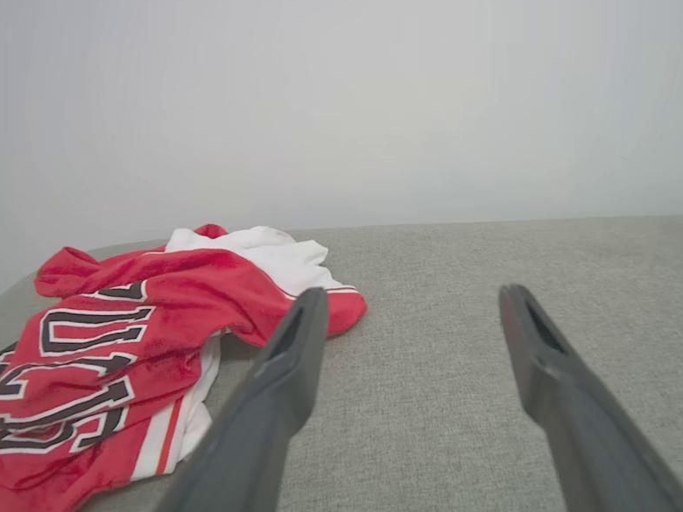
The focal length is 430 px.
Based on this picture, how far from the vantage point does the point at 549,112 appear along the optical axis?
1.810 ft

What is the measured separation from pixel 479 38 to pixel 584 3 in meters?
0.14

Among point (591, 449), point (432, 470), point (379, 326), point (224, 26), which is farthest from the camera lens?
point (224, 26)

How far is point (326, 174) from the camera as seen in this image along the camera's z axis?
607 millimetres

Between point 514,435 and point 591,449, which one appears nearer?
point 591,449

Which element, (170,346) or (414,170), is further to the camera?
(414,170)

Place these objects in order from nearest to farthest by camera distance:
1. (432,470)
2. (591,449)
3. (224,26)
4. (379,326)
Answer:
(591,449), (432,470), (379,326), (224,26)

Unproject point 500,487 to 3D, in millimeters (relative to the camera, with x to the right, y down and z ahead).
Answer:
(79, 116, 209)

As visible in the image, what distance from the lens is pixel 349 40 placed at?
518mm

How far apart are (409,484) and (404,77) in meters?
0.47

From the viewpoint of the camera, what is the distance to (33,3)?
508mm

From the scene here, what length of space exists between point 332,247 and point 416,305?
0.13 meters

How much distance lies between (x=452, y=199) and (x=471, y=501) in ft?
1.55

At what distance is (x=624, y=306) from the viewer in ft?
0.99

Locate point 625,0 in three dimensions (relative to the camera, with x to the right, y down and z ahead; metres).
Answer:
(0.363, -0.332, 0.479)

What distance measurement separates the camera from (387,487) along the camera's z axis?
0.22 metres

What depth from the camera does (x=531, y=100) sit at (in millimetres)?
545

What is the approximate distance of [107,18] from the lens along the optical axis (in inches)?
20.29

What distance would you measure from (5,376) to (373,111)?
46.0 cm

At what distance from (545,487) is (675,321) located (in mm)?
176

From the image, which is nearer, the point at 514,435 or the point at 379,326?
the point at 514,435

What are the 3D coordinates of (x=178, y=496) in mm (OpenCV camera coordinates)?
(-22, 33, 64)

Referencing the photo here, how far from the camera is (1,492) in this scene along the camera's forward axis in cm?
23.2
